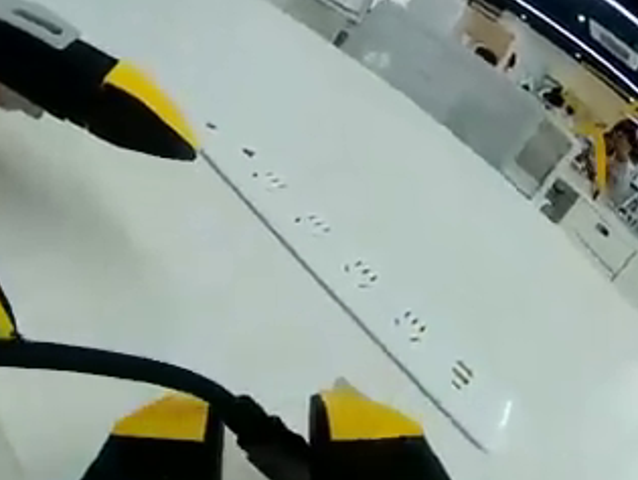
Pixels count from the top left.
Input: From this vantage point, how far off is the point at (620, 71)? In centimetres, please.
Output: 429
Input: What's the distance to the point at (507, 100) from the camera position? In centimetres, please.
Output: 74
Input: Compute the depth of the white power strip located at (363, 274) in camera coordinates. In centimetres, please.
Output: 24
Input: Depth reading at the point at (450, 242)? In centimetres, please.
Output: 34
Input: Find the depth of the point at (576, 11). In centimetres, please.
Output: 404
